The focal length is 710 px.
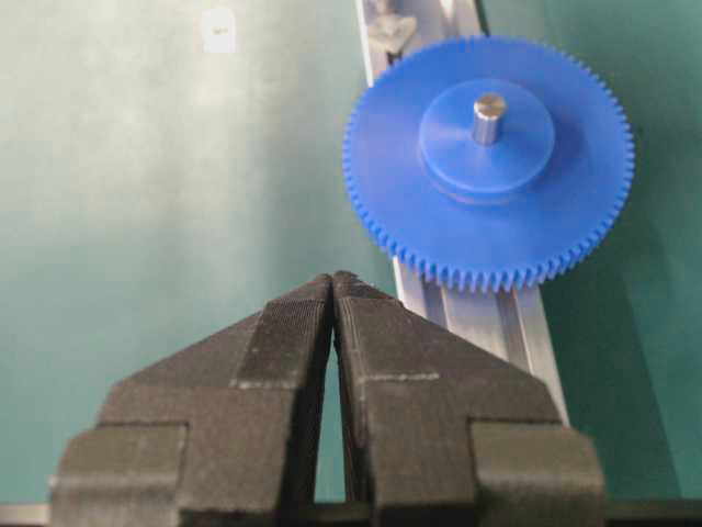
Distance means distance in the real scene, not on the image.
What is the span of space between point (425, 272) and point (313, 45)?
161 mm

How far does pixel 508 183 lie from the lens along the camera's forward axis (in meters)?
0.282

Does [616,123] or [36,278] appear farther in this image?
[36,278]

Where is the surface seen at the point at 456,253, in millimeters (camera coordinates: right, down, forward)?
(44, -8, 283)

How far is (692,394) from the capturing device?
301mm

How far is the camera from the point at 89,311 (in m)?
0.346

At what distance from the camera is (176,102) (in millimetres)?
392

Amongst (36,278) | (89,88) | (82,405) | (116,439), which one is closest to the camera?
(116,439)

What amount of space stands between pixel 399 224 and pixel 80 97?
0.219 m

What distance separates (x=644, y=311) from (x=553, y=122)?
0.094 metres

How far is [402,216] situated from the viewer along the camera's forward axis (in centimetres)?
29.1

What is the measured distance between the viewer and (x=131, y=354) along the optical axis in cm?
33.4

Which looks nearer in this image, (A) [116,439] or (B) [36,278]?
(A) [116,439]

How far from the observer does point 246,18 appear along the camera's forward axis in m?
0.412

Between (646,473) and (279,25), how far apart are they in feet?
0.980

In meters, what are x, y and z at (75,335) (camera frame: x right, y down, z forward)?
(-0.130, 0.029, 0.341)

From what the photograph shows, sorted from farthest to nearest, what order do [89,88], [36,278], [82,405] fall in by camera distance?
[89,88], [36,278], [82,405]

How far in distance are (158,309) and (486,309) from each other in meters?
0.155

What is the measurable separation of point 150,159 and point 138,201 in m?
0.025

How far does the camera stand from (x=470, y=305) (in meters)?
0.305

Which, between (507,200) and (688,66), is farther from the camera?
(688,66)

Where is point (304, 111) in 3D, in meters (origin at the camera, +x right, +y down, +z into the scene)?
(-0.023, -0.087, 0.381)

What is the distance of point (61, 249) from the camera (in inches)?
14.22
